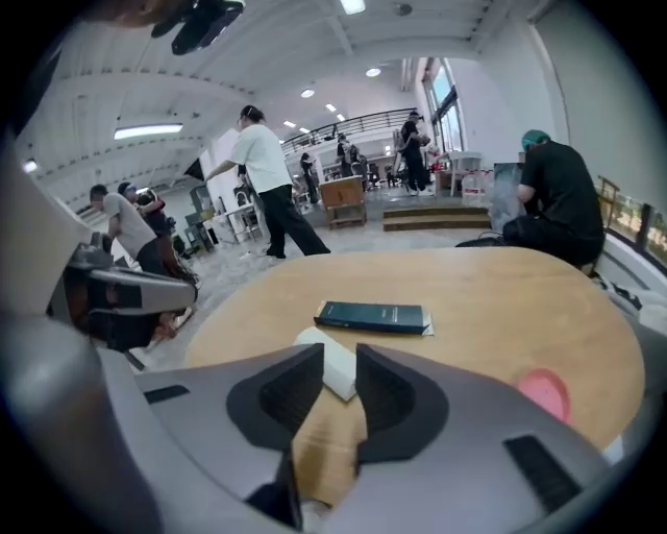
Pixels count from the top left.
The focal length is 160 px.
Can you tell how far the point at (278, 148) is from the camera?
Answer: The depth is 1.07 meters.
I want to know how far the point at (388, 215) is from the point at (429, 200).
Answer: ~0.78 meters
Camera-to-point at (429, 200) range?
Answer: Estimated at 2.15 meters.
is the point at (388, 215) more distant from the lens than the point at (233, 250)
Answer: no
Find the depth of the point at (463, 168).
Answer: It's about 1.87 meters away.
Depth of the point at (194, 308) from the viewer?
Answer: 1.18 meters from the camera.
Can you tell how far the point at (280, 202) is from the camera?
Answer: 1.12 meters.
